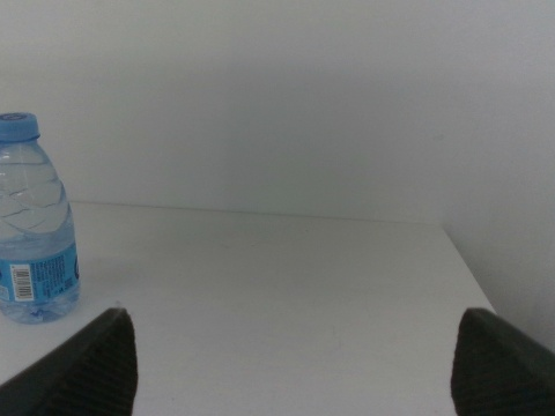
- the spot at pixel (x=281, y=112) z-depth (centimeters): 60.3
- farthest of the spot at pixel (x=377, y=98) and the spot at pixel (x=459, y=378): spot at pixel (x=377, y=98)
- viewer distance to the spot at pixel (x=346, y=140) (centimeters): 61.8
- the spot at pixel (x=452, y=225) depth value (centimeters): 66.5
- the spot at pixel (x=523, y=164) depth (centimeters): 63.0
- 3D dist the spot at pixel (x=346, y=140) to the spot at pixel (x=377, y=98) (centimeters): 5.8
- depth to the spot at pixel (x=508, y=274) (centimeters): 69.5
